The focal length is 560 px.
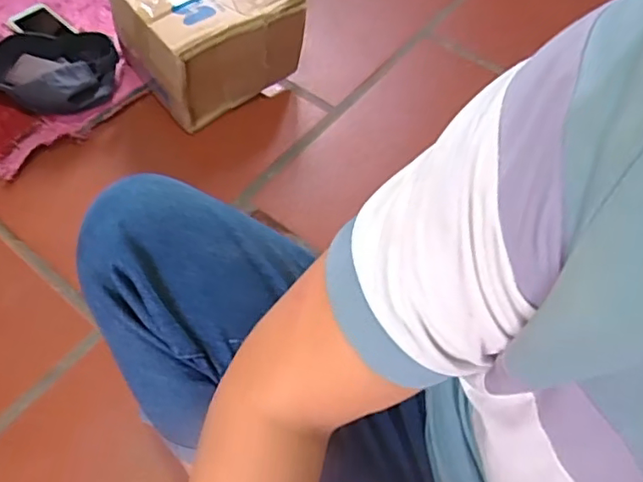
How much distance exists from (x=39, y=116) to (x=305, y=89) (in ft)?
1.458

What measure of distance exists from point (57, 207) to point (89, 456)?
370 mm

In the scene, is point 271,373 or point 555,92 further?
point 271,373

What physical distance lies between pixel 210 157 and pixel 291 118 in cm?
15.5

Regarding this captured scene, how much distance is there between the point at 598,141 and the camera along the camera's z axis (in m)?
0.183

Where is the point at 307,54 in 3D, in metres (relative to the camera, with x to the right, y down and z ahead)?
(-0.031, -0.328, 0.996)

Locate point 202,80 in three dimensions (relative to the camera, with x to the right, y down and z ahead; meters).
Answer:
(-0.181, -0.239, 0.815)

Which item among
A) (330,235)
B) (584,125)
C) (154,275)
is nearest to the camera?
(584,125)

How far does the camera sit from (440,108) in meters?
0.977

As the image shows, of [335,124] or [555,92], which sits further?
[335,124]

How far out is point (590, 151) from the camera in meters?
0.185

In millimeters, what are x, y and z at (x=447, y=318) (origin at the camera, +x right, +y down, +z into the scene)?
(48, 31, 237)

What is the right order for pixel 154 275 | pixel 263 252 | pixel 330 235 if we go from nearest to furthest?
pixel 154 275 → pixel 263 252 → pixel 330 235

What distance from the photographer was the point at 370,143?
93.2 centimetres

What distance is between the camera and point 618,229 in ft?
0.598

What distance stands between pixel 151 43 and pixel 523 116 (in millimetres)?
728

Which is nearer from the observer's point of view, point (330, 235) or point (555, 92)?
point (555, 92)

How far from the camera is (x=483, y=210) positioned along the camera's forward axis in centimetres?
21.0

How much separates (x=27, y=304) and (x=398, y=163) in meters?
0.603

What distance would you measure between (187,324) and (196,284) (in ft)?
0.089

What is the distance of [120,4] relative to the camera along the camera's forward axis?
0.844m

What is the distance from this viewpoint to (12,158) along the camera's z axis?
815mm

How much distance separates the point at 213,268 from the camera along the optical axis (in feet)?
1.242
